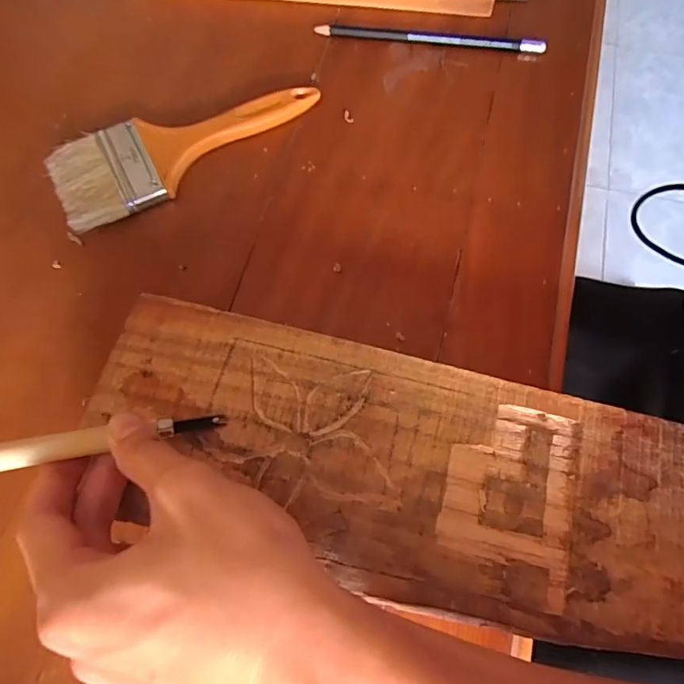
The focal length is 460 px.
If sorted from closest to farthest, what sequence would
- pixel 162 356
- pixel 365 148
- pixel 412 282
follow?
pixel 162 356 → pixel 412 282 → pixel 365 148

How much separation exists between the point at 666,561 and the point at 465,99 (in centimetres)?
32.3

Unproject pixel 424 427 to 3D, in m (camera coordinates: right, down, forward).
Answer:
(0.041, 0.042, 0.224)

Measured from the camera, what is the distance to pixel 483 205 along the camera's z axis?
31.7cm

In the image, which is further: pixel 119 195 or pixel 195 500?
pixel 119 195

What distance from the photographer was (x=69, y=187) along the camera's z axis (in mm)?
316

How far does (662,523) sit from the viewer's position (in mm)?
205

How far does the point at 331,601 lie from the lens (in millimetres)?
142

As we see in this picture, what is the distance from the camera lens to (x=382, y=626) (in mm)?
142

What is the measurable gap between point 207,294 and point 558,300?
0.225 metres

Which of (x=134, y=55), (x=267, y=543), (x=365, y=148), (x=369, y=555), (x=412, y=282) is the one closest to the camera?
(x=267, y=543)

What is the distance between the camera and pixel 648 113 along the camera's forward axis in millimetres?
1217

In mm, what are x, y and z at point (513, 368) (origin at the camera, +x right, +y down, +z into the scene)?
(105, 17, 278)

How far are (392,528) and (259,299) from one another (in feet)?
0.539

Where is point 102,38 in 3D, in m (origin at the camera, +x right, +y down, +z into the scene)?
(-0.191, -0.243, 0.385)

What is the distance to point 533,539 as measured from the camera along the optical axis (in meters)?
0.206

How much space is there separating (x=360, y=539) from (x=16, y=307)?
10.15 inches

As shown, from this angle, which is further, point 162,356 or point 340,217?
point 340,217

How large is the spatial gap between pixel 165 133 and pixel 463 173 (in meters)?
0.209

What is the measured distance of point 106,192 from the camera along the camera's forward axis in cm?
31.3

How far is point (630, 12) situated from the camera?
1.334m

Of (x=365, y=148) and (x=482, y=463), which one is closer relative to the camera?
(x=482, y=463)
